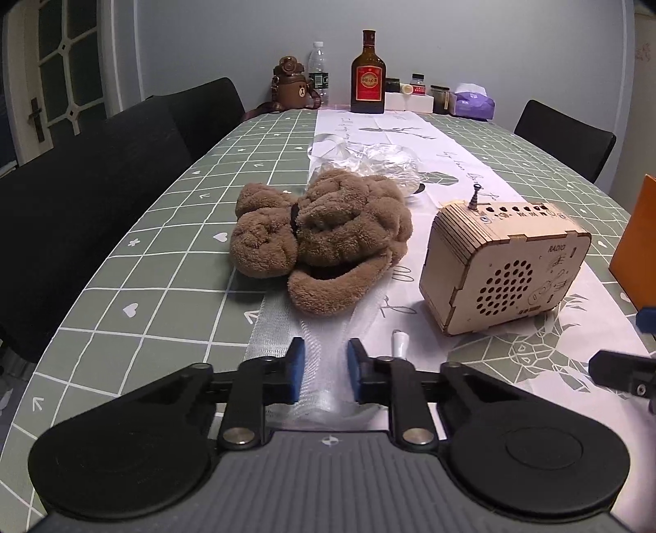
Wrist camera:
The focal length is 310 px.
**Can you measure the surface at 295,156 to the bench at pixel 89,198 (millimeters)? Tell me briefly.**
Estimated: 304 millimeters.

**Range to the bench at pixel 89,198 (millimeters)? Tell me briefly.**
The depth is 245 millimeters.

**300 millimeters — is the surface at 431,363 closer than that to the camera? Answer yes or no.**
Yes

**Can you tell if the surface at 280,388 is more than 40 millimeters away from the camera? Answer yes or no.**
Yes

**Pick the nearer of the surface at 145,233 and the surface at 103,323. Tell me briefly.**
The surface at 103,323, by the look of it.

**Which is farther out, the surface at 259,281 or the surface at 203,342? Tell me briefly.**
The surface at 259,281 is farther.

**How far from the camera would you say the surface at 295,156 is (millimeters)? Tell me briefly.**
It's 446 millimeters away.

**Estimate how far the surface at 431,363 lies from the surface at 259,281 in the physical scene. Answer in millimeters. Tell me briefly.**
~129 millimeters

